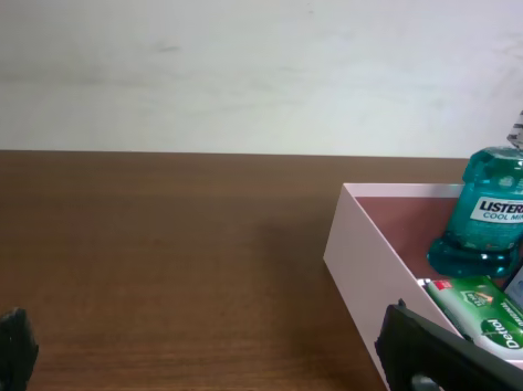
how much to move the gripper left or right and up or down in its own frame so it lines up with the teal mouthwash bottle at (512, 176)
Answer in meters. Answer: Right 0.26 m / down 0.04 m.
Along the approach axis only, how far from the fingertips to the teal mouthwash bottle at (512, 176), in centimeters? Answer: 21 cm.
